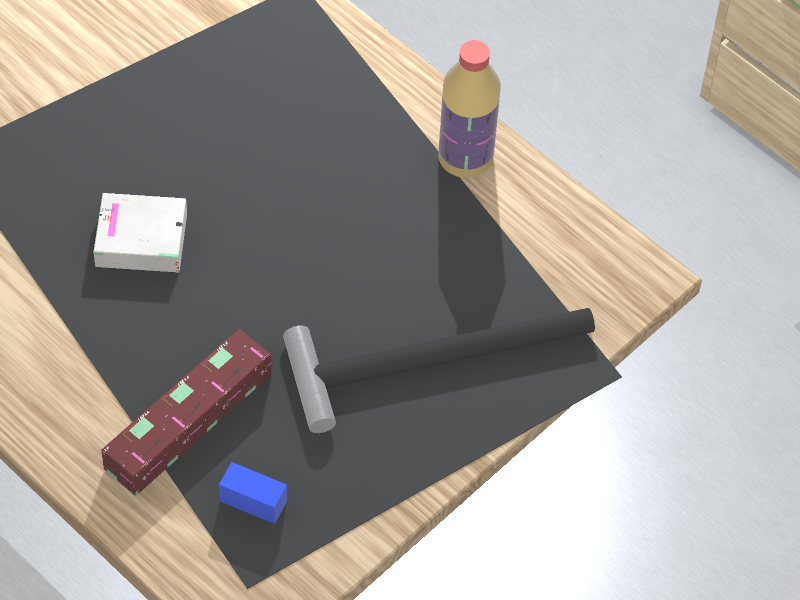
From the camera, how far is the block @ (253, 492)? (in m) Answer in JSON.
=> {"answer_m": 2.40}
What is the depth value of pixel (505, 92)? (in m) Answer in JSON.
=> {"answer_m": 3.68}
What depth would a depth sensor at the camera report for the box @ (186, 412)? (in m) Answer in JSON.
=> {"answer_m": 2.44}
What is the true 3D distance from the box @ (186, 412) to the block @ (253, 492)? (in m) Answer in JSON.
=> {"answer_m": 0.11}
